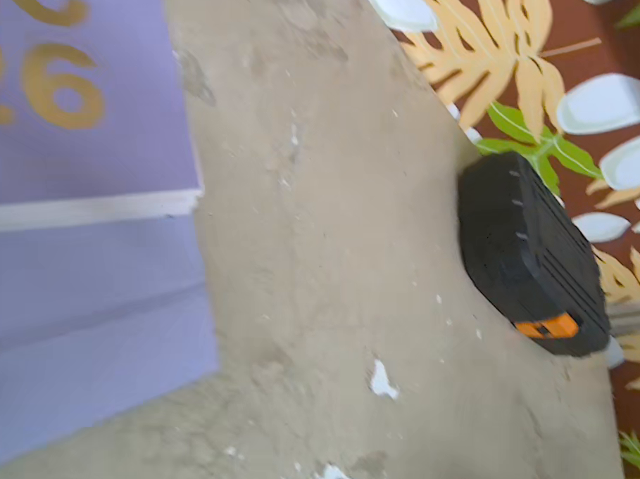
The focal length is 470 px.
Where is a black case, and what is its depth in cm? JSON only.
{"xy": [530, 263], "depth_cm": 42.6}
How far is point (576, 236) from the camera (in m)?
0.559
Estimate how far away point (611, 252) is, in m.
0.737
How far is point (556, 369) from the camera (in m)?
0.576
